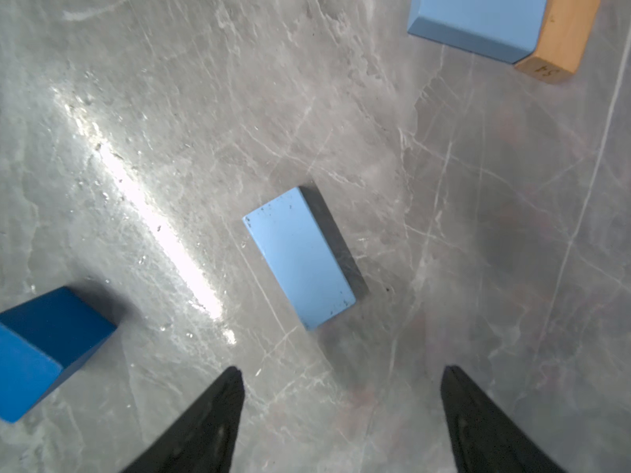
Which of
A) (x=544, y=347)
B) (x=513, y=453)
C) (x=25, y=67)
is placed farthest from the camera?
(x=544, y=347)

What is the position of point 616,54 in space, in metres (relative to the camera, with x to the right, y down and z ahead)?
(0.169, -0.095, 0.138)

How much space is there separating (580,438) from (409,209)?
0.660 feet

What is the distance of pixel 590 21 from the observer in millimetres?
121

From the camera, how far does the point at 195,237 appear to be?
0.440 ft

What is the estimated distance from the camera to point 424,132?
136mm

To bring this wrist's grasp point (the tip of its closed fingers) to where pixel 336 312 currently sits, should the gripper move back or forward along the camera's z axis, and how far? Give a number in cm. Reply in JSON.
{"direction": "forward", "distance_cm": 3.5}

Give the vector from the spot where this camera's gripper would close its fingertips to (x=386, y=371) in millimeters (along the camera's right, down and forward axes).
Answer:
(32, 24, 60)

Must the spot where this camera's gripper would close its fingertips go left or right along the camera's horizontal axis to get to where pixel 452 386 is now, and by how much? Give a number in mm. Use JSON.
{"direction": "right", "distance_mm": 37}

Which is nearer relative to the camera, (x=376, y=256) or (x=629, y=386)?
(x=376, y=256)

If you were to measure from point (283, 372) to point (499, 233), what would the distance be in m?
0.14

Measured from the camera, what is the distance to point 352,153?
0.13m

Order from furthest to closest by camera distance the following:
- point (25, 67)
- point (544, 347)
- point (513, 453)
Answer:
point (544, 347) > point (25, 67) > point (513, 453)

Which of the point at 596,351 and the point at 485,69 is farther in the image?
the point at 596,351

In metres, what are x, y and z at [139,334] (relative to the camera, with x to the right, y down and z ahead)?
(-0.089, 0.046, 0.139)

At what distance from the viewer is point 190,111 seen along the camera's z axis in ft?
0.41

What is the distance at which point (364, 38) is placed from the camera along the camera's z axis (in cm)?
12.6

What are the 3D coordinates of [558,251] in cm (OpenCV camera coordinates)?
(14.8, 0.8, 15.4)

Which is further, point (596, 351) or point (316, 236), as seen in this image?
point (596, 351)

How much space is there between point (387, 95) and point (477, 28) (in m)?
0.05

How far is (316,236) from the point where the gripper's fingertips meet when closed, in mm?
58

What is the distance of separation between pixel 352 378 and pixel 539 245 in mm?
133

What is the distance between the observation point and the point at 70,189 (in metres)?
0.13

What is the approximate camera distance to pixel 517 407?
16.8 centimetres

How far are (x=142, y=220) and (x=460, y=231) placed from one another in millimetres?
165

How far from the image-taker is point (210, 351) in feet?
0.47

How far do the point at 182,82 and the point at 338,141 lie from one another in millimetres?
76
